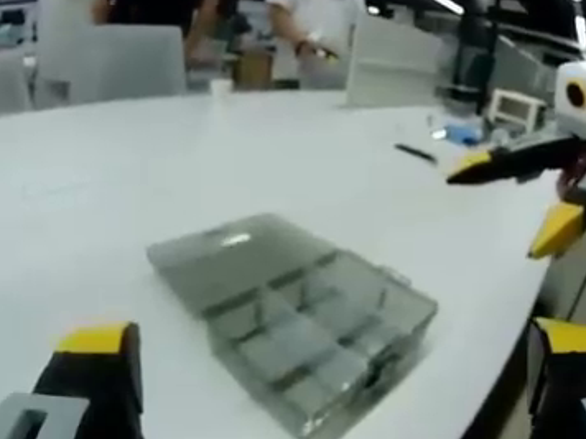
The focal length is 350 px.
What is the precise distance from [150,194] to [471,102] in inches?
79.72

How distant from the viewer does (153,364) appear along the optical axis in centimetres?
25.3

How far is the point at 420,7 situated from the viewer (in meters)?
4.125

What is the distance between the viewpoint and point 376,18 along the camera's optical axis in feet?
3.694

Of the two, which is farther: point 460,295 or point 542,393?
point 460,295

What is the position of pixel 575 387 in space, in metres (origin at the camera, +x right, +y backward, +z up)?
(0.069, -0.060, -0.047)

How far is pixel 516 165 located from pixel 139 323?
364mm

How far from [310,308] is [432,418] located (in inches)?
6.19

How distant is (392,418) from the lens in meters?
0.230

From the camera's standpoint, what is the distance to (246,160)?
66.1 centimetres

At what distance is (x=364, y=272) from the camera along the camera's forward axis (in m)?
0.332

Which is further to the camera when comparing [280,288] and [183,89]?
[183,89]

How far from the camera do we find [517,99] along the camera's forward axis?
109.0 cm

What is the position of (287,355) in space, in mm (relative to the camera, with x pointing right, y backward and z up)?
(-7, -281, -116)

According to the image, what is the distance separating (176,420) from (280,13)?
165.2cm

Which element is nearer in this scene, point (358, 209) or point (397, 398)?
point (397, 398)

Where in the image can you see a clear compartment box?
[292, 316]

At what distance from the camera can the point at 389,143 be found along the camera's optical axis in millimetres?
883
